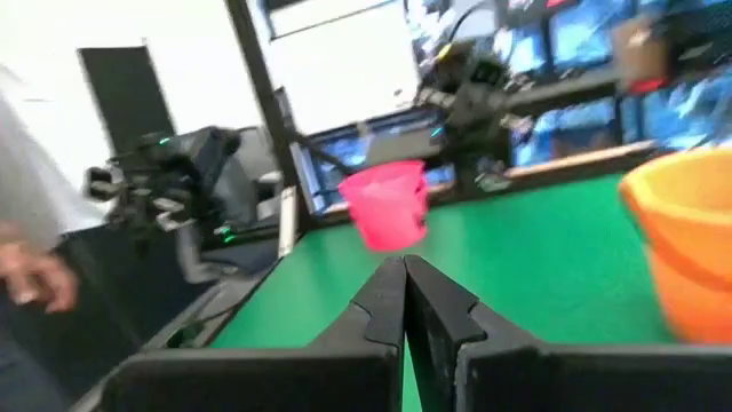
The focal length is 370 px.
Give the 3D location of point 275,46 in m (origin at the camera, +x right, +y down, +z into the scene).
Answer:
(-0.907, -1.482, 3.411)

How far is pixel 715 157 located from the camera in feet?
1.010

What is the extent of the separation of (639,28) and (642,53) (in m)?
0.138

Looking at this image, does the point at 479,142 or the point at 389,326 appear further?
the point at 479,142

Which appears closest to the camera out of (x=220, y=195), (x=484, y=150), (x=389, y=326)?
(x=389, y=326)

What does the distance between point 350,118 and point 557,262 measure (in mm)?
3176

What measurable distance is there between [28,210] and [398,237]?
194.3 centimetres

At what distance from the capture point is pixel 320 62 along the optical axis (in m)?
3.368

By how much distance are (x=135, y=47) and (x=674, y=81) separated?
10.378 feet

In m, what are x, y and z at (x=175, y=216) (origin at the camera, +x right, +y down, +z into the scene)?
(-0.437, 0.022, 0.815)

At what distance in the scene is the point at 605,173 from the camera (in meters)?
0.694

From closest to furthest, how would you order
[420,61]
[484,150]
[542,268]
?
[542,268] → [484,150] → [420,61]

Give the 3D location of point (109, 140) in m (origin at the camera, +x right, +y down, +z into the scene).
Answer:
(-1.491, -0.375, 2.072)

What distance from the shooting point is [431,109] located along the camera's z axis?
1.811 feet

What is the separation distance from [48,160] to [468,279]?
2.188 metres

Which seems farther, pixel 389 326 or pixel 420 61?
pixel 420 61

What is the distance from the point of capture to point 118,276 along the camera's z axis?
2.050 metres

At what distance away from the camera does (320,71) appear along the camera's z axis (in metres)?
3.388

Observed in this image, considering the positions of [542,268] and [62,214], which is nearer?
[542,268]

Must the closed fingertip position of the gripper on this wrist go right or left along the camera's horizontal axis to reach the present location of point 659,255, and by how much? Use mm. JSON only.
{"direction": "right", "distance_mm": 195}

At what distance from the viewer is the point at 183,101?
103.59 inches

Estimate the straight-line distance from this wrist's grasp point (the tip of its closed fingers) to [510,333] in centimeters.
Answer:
4.9

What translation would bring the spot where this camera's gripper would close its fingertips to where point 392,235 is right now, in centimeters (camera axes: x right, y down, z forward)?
(2.2, 2.8, 50.2)

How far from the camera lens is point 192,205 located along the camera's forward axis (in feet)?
2.756

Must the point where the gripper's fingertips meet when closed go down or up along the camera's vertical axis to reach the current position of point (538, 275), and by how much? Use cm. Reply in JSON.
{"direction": "down", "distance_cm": 6.3}

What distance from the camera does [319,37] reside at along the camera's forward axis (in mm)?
3318

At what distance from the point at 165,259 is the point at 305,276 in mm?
2137
